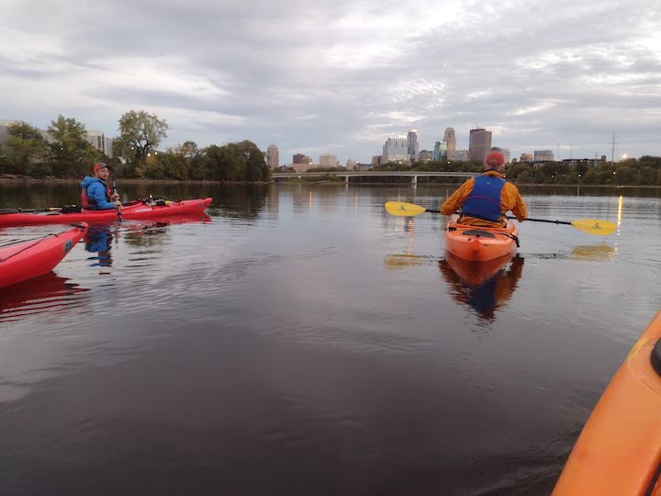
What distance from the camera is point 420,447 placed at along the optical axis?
10.6 feet

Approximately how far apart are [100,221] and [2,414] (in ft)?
45.3

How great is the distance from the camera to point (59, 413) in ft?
12.0

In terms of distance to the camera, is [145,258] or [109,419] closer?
[109,419]

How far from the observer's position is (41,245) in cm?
800

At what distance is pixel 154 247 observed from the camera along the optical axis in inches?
456

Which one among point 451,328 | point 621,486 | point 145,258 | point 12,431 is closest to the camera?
point 621,486

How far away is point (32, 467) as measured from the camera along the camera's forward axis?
9.83 feet

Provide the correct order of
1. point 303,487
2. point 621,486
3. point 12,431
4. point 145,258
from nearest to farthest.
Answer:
point 621,486, point 303,487, point 12,431, point 145,258

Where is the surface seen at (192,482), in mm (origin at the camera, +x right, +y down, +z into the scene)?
(-947, 1607, 2887)

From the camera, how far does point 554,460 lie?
10.2 ft

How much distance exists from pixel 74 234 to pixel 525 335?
9.15 metres

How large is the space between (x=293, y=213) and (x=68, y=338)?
62.5 ft

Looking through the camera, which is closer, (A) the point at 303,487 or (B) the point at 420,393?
(A) the point at 303,487

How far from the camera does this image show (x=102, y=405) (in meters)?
3.78

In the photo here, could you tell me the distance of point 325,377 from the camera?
4.32m

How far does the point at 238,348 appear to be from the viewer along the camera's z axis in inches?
199

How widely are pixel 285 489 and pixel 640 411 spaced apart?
215cm

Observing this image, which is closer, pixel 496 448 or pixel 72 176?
pixel 496 448

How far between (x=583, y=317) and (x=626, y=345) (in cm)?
112

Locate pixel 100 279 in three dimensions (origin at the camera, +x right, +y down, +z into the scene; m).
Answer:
(-4.40, 0.61, 8.05)

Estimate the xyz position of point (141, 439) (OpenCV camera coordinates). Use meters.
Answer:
(-1.48, 1.51, 3.31)

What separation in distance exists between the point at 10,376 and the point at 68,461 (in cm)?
187
